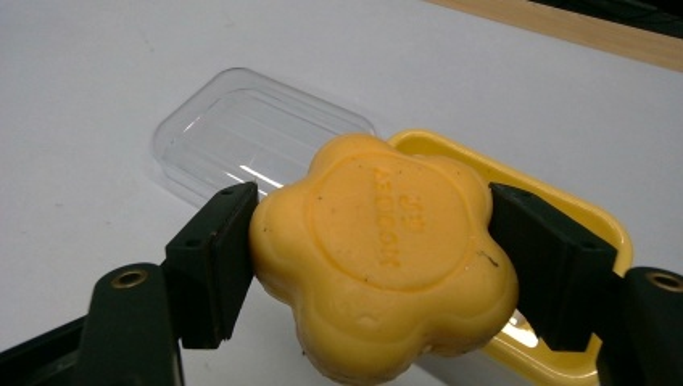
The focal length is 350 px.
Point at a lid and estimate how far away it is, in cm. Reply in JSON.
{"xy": [245, 132], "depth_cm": 24.6}
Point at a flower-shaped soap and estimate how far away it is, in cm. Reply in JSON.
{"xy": [385, 264], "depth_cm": 6.5}
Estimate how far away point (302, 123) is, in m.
0.250
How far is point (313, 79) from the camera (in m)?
0.275
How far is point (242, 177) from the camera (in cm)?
22.5
